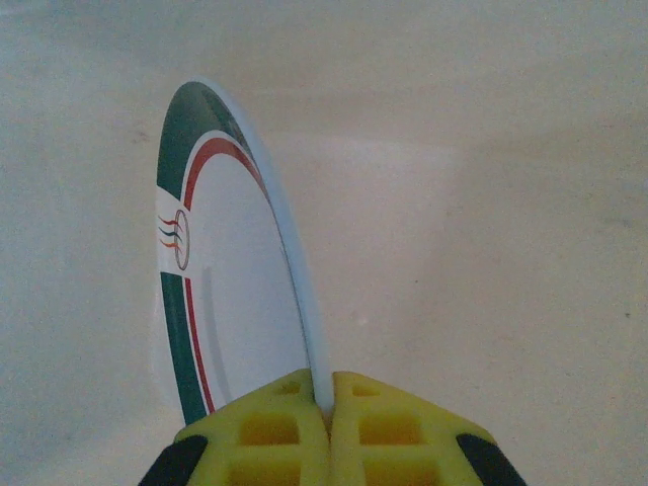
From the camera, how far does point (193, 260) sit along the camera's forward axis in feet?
0.640

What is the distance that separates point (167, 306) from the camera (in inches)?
8.73

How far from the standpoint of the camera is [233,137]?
0.130 meters

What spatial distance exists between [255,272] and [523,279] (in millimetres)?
128

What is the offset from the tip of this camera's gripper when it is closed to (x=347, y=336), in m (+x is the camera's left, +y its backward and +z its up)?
(-0.011, -0.124, -0.014)

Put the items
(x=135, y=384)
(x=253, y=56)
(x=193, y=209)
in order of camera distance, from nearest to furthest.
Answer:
(x=193, y=209) < (x=253, y=56) < (x=135, y=384)

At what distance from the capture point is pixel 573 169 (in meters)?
0.182

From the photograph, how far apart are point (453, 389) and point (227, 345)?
11.6 centimetres

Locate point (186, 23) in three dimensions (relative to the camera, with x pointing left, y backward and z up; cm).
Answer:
(9.0, -25.5, 14.5)

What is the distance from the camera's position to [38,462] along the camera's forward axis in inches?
12.51

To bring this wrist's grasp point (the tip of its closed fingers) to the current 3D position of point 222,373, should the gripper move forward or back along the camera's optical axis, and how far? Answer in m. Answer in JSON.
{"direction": "forward", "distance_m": 0.099}

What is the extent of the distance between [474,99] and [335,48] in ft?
0.269

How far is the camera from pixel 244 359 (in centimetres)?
17.5

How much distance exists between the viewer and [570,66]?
0.181 m

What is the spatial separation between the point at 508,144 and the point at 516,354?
0.337ft

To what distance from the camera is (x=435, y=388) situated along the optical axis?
0.672 ft

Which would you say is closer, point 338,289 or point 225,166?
point 225,166

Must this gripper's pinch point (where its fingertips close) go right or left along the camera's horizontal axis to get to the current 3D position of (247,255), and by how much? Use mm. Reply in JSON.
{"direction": "left", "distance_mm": 32}

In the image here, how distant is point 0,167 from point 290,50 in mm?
250

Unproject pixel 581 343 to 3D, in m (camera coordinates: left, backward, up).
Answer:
(-0.119, -0.182, -0.045)

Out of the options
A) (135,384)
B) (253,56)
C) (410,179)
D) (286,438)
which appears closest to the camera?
(286,438)

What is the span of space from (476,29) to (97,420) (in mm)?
356

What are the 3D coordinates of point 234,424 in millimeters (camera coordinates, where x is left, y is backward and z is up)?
(15, -67, -30)

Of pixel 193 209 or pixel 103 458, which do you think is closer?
pixel 193 209

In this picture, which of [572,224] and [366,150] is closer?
[572,224]

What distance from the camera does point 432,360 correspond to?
8.06 inches

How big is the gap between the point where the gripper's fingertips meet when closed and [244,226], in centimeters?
7.9
